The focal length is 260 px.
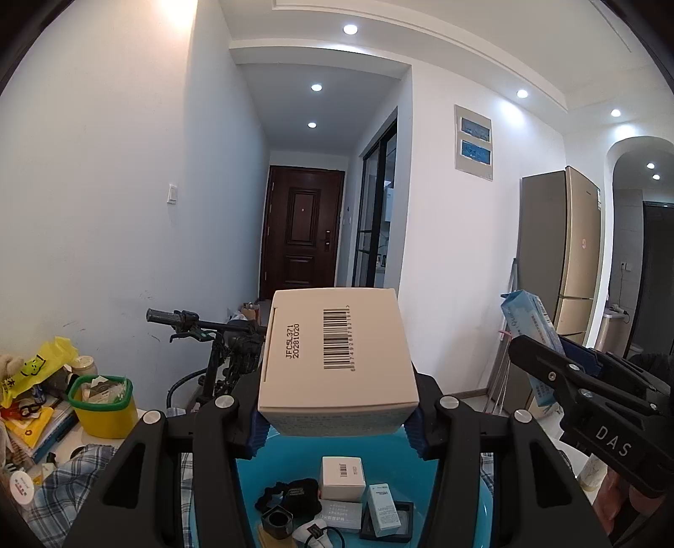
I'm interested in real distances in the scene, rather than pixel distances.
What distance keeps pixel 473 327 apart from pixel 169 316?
5.799 ft

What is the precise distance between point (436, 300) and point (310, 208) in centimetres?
291.1

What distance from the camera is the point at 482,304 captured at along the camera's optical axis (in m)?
1.61

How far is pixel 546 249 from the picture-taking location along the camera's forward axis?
1.26 metres

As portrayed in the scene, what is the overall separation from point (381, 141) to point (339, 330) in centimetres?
262.6

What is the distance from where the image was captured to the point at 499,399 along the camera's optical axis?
1448 mm

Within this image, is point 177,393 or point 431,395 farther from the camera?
point 177,393

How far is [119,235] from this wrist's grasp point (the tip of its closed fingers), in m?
0.96

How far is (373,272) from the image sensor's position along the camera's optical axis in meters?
2.52

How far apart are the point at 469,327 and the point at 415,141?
127.8 cm

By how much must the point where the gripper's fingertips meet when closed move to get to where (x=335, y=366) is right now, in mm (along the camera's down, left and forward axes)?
(-9, 0, -51)

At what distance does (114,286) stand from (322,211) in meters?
3.55

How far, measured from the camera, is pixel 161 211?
0.95 m

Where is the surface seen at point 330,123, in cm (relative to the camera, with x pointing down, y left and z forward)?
(-187.2, 7.2, 259.8)

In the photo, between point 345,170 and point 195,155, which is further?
point 345,170

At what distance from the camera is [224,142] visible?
158.8cm

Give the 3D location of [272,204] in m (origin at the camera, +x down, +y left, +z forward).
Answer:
(-1.262, 1.006, 3.863)

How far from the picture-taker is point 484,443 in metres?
0.06

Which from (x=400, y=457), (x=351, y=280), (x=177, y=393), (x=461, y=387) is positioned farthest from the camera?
(x=351, y=280)

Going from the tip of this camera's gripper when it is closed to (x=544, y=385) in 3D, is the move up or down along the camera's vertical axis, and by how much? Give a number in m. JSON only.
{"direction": "down", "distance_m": 0.023}

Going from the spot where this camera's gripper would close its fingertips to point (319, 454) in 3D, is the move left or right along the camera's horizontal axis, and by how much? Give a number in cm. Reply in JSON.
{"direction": "left", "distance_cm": 2.5}

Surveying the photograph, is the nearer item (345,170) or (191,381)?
(191,381)

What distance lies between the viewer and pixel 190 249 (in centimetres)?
135.7

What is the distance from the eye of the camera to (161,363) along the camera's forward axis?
1.02 m

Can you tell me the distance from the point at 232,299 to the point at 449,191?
7.050 ft

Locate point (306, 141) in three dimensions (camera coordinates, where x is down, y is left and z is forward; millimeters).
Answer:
(-2056, 429, 3313)

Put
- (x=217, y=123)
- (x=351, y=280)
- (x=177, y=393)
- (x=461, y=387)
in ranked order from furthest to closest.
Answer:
(x=351, y=280), (x=461, y=387), (x=217, y=123), (x=177, y=393)
